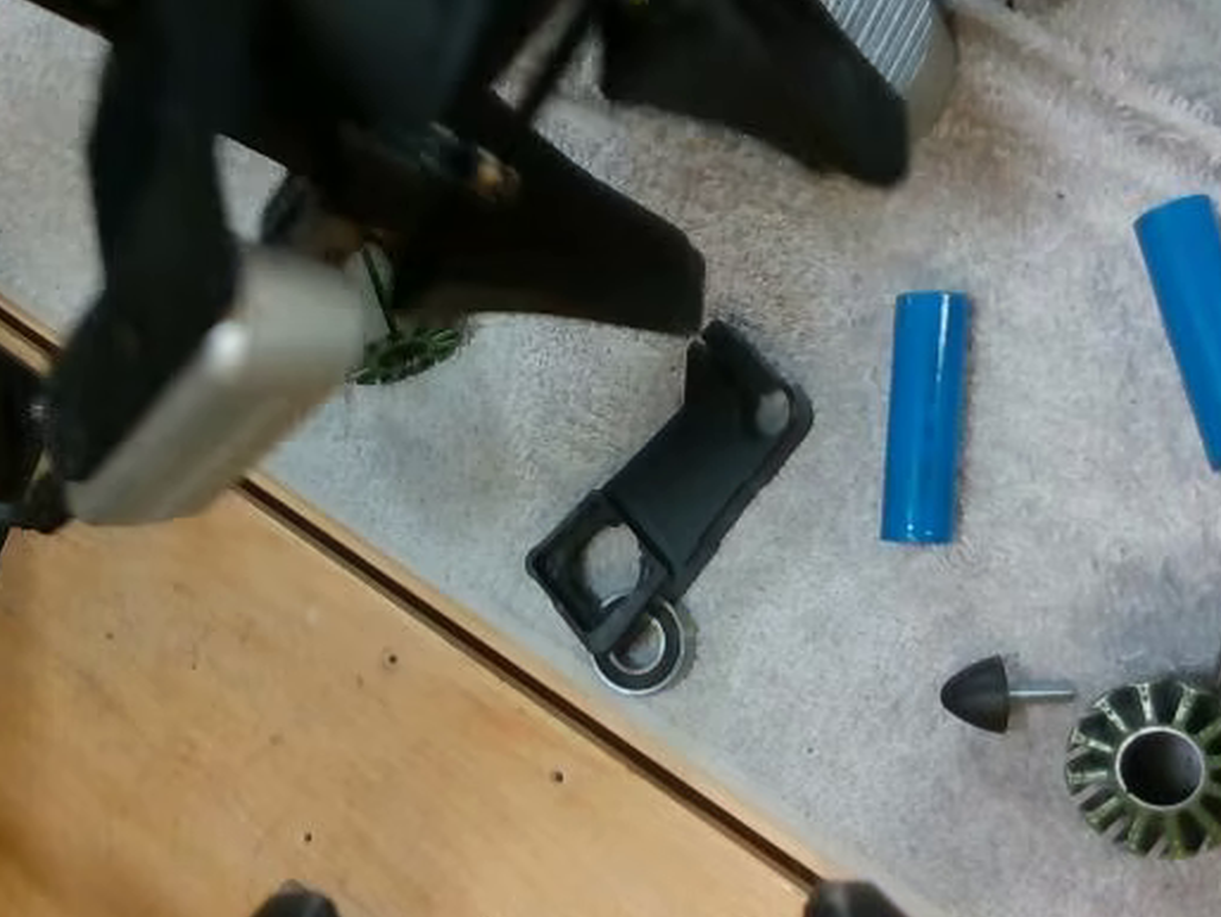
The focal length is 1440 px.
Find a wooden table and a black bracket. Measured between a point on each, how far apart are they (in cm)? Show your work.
Wooden table: at (314, 773), depth ≈ 48.5 cm
Black bracket: at (680, 511), depth ≈ 40.8 cm
Difference across the image ≈ 14.1 cm
Depth difference = 48.5 - 40.8 = 7.7 cm
Distance = √(difference across the image² + depth difference²) = √(14.1² + 7.7²) = 16.1 cm
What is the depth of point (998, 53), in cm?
38.0
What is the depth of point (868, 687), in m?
0.394
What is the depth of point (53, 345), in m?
0.552
